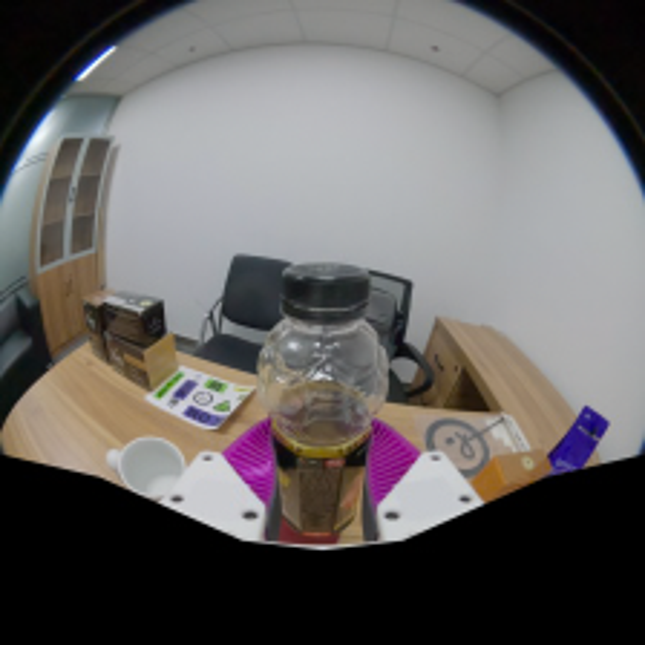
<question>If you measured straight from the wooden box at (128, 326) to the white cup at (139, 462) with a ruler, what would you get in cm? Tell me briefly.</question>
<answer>About 25.6 cm, straight-line.</answer>
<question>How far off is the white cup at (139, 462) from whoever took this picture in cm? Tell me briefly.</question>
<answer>I'd say 20.4 cm.</answer>
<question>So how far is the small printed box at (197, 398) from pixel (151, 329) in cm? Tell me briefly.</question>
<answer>Roughly 15.7 cm in a straight line.</answer>
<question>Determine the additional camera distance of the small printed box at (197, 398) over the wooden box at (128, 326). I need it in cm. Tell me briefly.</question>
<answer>The small printed box at (197, 398) sits 7.0 cm further back.</answer>
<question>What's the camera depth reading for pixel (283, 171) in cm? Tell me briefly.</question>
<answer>The camera is 132.7 cm from pixel (283, 171).</answer>
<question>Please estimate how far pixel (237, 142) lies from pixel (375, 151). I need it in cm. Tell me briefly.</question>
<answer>I get 88.8 cm.</answer>
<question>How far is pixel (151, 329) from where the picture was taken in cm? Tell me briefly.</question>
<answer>Estimated at 37.6 cm.</answer>
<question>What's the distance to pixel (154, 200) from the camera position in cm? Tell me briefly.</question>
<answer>Roughly 140.2 cm.</answer>
